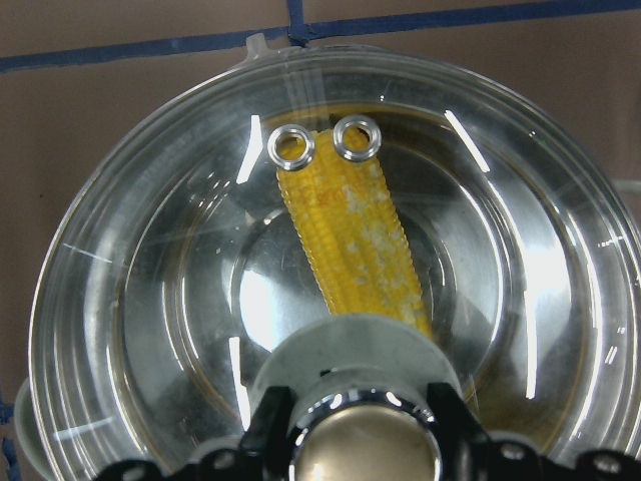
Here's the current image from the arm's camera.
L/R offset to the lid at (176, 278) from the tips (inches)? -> 3.6 inches to the left
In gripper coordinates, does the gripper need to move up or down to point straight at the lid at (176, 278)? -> up
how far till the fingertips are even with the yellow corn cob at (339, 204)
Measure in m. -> 0.066 meters
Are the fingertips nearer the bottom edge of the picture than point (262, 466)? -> no
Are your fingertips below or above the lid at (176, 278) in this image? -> below
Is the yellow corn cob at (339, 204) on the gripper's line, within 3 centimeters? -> no
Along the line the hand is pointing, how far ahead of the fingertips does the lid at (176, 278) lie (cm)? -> 9.3 centimeters
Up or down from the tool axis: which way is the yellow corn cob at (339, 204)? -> up
